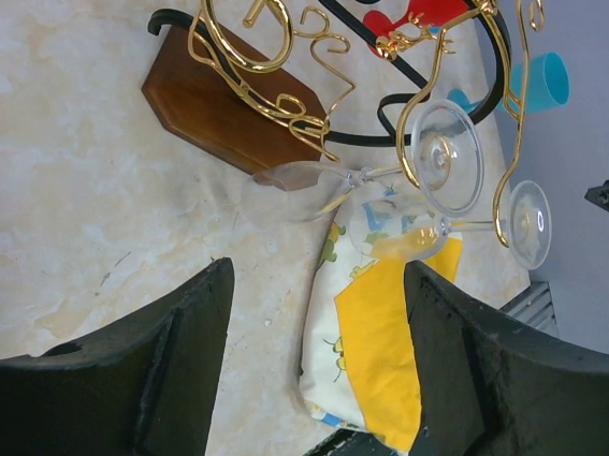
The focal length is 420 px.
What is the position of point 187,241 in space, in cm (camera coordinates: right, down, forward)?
(-11.8, 1.4, 42.8)

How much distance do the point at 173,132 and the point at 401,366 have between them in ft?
1.279

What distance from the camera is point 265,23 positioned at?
501mm

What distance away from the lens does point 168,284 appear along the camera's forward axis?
41.4cm

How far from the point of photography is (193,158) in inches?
17.22

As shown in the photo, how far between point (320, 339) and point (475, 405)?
1.355 feet

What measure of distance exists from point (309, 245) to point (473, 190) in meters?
0.283

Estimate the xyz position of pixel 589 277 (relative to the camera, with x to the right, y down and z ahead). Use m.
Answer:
(0.552, 0.096, 0.792)

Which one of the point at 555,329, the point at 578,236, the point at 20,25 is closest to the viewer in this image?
the point at 20,25

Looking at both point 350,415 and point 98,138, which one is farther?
point 350,415

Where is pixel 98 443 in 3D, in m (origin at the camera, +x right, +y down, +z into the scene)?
(-0.032, 0.033, 0.065)

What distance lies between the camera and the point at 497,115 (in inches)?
31.64

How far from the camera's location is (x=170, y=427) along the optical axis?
9.0 centimetres

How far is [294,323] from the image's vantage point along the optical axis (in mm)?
496

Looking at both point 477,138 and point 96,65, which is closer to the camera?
point 477,138

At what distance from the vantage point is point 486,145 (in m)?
0.768

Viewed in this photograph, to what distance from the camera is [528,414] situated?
0.061 meters

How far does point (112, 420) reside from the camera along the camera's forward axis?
0.065 metres

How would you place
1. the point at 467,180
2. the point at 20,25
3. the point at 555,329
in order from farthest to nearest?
the point at 555,329 > the point at 20,25 > the point at 467,180

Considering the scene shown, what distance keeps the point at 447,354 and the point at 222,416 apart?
393 mm

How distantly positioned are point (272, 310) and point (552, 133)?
649 millimetres

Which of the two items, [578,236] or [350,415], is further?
[578,236]

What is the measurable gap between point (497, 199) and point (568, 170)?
581 millimetres
